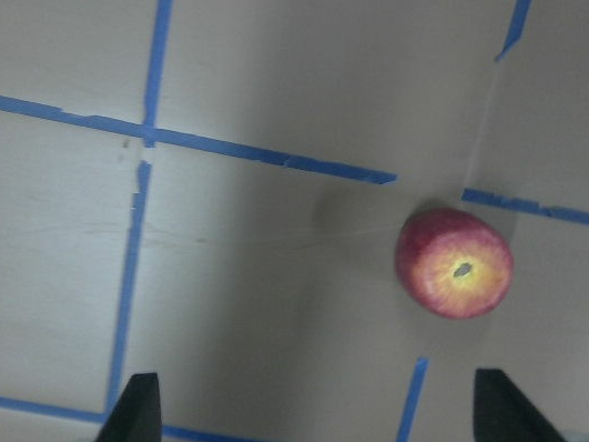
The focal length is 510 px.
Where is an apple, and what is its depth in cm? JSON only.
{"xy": [452, 260], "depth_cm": 33.2}
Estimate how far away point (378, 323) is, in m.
0.41
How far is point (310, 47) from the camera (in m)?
0.36
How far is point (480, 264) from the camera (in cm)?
33.3
